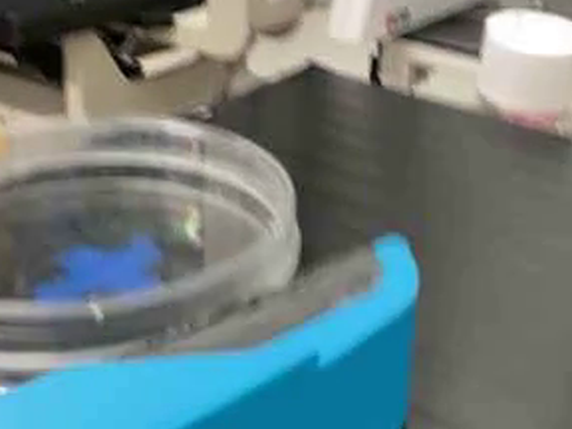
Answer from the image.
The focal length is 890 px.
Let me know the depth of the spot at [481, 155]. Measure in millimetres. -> Roughly 288 mm from the viewpoint.
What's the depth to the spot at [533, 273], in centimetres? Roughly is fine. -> The spot at [533, 273] sits about 22 cm away.
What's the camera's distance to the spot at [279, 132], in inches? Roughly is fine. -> 12 in or so.
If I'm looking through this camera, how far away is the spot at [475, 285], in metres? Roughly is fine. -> 0.21 m or so.
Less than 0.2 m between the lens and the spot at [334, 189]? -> No
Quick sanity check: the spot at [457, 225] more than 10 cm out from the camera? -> Yes
